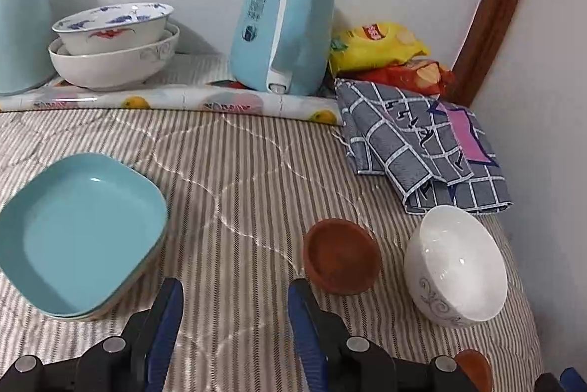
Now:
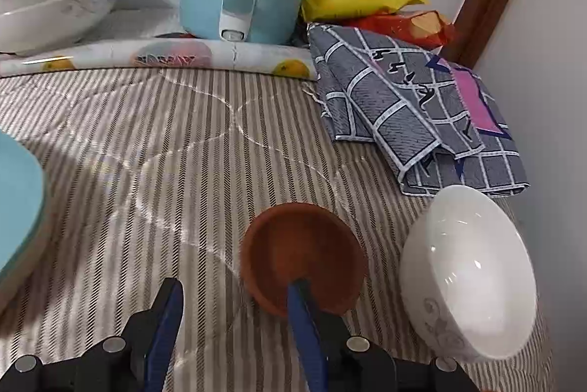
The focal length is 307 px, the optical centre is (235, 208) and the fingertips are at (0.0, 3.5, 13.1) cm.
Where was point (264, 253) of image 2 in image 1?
[314, 255]
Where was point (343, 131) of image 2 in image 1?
[363, 167]
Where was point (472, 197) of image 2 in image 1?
[456, 214]
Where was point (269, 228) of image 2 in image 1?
[316, 236]
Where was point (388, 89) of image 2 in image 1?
[396, 136]
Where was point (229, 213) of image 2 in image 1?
[287, 226]
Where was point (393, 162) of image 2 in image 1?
[399, 190]
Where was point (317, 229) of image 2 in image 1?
[348, 238]
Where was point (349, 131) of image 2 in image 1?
[367, 167]
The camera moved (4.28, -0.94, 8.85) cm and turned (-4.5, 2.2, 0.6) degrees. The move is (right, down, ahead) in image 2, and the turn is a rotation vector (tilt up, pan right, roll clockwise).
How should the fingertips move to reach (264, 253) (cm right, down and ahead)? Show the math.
Match in image 1: (314, 255)
Lens distortion: too large to triangulate
Estimated depth ~ 17.5 cm
Right of the camera = (x - centre x) * depth / focal length = (264 - 235) * 17.5 / 307 = 1.7 cm
Down from the camera = (y - centre y) * depth / focal length = (253 - 208) * 17.5 / 307 = 2.6 cm
From the fingertips = (right, down, depth) - fingertips = (1.7, 2.6, 17.5) - (0.0, 3.5, 13.1) = (1.7, -0.9, 4.4) cm
Between the fingers? no
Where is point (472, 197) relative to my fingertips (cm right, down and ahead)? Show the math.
Match in image 1: (456, 214)
Lens distortion: too large to triangulate
Estimated depth ~ 17.4 cm
Right of the camera ~ 17.3 cm
Down from the camera ~ -0.8 cm
From the fingertips = (right, down, depth) - fingertips = (17.3, -0.8, 17.4) - (0.0, 3.5, 13.1) = (17.3, -4.3, 4.3) cm
Between the fingers? no
